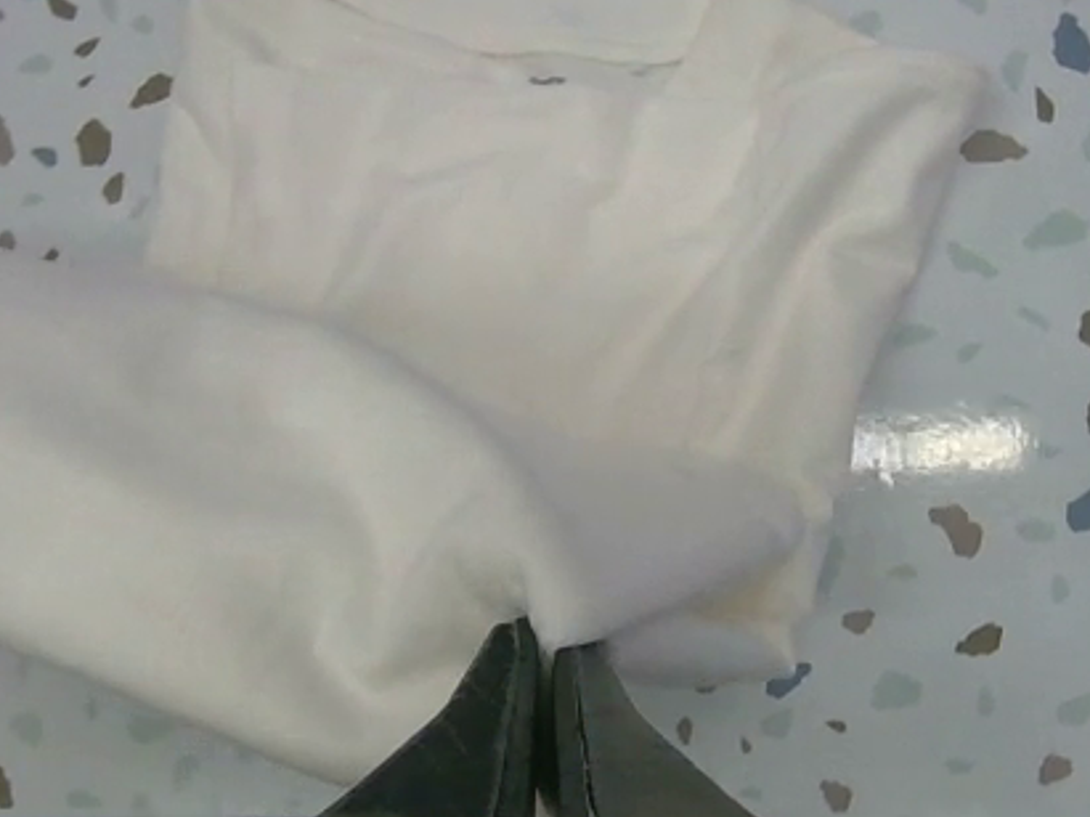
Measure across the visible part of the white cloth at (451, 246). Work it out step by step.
True size ≈ 26.7 cm
Opposite edges: (166, 153), (862, 380)
Size in the image = sqrt((862 - 166)^2 + (380 - 153)^2) = 732 px
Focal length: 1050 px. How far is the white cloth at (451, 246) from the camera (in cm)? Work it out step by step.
Depth = focal length * true size / size in the image = 1050 * 26.7 / 732 = 38.3 cm
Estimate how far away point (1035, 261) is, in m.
0.34
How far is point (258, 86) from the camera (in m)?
0.39
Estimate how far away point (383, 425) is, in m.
0.17
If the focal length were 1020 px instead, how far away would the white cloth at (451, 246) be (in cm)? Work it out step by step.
Depth = focal length * true size / size in the image = 1020 * 26.7 / 732 = 37.2 cm
